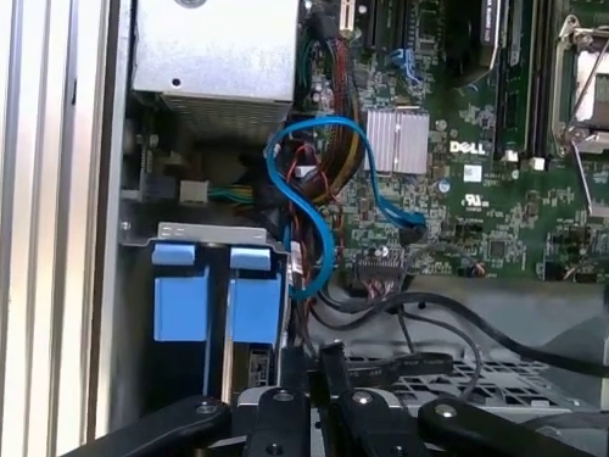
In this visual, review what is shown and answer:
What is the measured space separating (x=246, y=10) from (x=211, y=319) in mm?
128

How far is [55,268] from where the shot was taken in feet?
1.092

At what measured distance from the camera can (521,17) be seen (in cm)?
33.5

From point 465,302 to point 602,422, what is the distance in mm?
133

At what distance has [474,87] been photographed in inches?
13.82

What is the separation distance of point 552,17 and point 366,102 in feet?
0.483

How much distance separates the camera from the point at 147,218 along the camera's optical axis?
20.8cm

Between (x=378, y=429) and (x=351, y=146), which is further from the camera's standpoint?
(x=351, y=146)

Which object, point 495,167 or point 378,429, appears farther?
point 495,167

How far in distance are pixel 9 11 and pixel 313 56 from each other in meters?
0.221

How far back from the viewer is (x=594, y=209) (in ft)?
1.107

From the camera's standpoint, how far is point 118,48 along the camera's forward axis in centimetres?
17.3

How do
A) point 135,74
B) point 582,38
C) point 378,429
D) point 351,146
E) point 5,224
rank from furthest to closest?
point 582,38 → point 5,224 → point 351,146 → point 135,74 → point 378,429

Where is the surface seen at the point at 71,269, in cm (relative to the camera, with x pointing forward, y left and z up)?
(33.5, 16.7, -3.0)

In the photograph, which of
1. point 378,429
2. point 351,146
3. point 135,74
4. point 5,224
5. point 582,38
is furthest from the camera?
point 582,38

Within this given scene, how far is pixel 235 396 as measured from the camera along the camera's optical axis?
202mm

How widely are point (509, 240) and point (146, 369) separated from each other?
10.50 inches

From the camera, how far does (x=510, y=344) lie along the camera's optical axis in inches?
13.65

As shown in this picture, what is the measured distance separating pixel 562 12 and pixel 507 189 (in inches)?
5.28

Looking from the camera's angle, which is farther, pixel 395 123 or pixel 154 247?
pixel 395 123

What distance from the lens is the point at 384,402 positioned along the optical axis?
0.107 meters

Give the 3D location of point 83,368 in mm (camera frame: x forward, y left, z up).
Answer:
(338, 159, -101)

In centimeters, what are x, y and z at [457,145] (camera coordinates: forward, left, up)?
(35.1, -10.9, 5.9)
